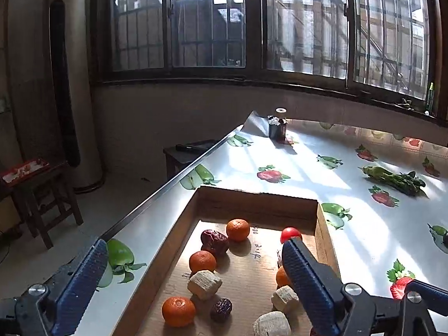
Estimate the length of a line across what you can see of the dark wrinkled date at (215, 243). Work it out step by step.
Actual size ≈ 4.0 cm
Edges: (200, 236), (227, 249)
Size in pixels = √((227 - 200)² + (249 - 236)²) = 30 px
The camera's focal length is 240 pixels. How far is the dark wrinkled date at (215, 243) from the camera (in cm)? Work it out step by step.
Distance = focal length × actual size / size in pixels = 240 × 4.0 / 30 = 32.0 cm
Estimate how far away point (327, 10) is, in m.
1.058
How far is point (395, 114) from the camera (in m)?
0.996
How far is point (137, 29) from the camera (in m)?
1.720
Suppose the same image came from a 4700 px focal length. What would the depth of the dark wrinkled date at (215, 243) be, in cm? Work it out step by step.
Distance = focal length × actual size / size in pixels = 4700 × 4.0 / 30 = 626.7 cm
